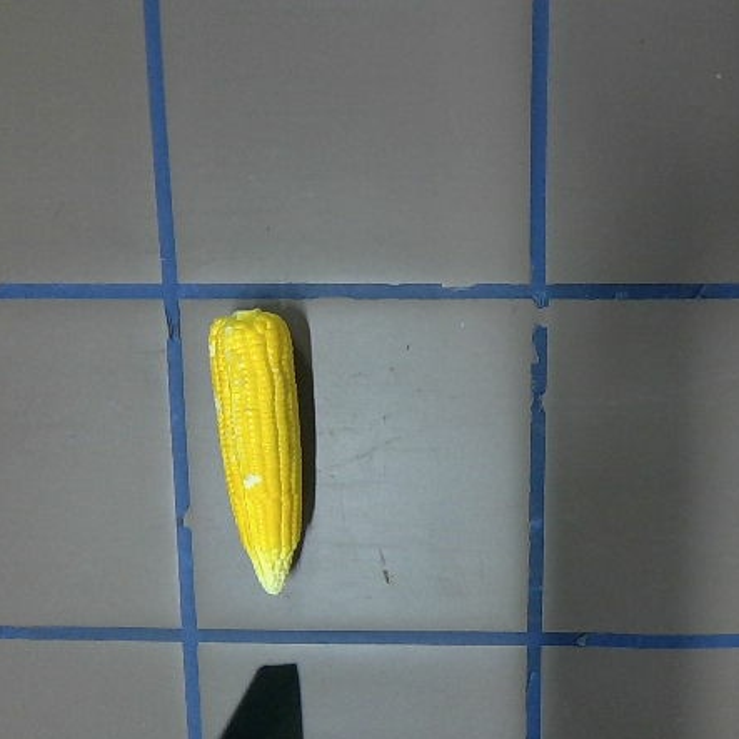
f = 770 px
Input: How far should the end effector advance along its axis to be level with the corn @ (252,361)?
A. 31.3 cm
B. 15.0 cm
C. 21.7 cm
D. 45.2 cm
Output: A
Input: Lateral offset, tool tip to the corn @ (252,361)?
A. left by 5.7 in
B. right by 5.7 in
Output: A
